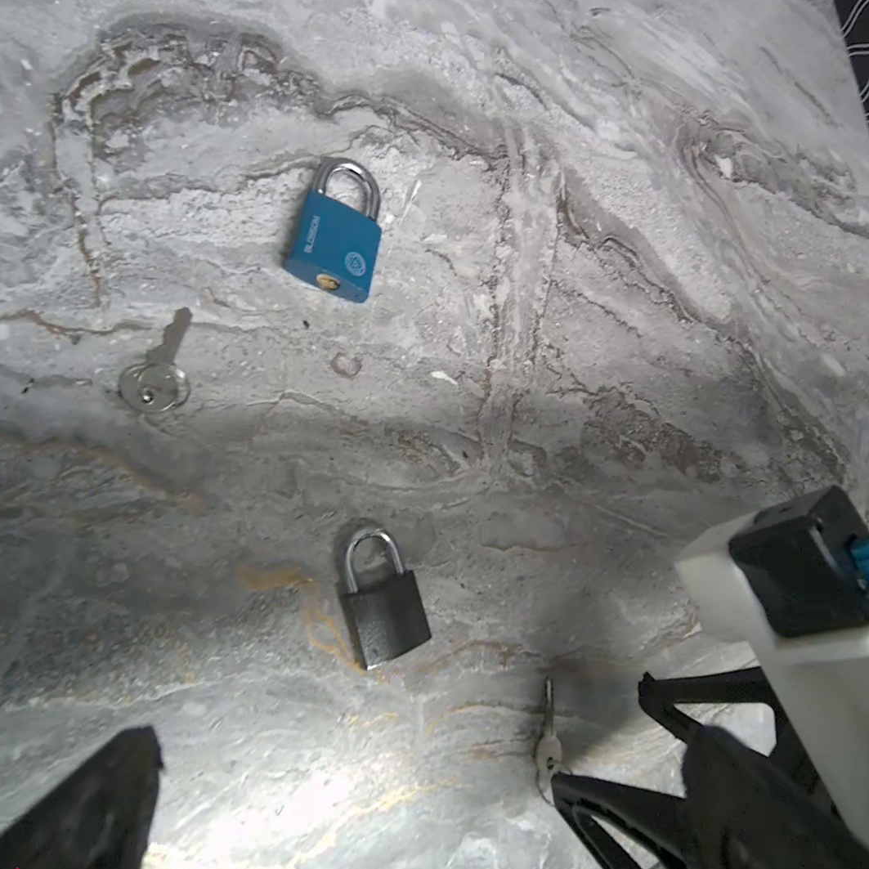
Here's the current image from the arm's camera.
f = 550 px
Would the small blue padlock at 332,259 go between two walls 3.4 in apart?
yes
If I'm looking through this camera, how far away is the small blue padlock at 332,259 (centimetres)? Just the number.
23.7
